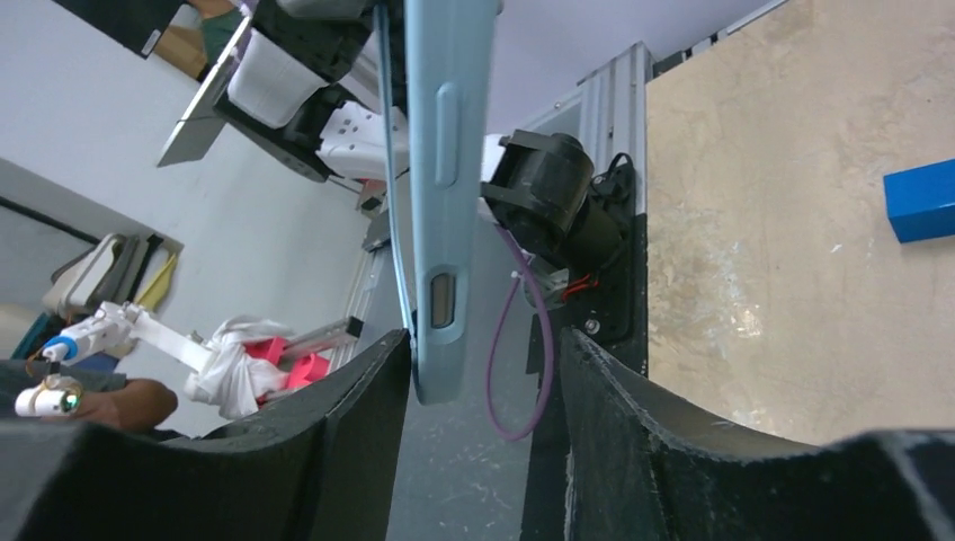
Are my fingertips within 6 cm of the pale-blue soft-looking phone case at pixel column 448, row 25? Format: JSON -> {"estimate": false}
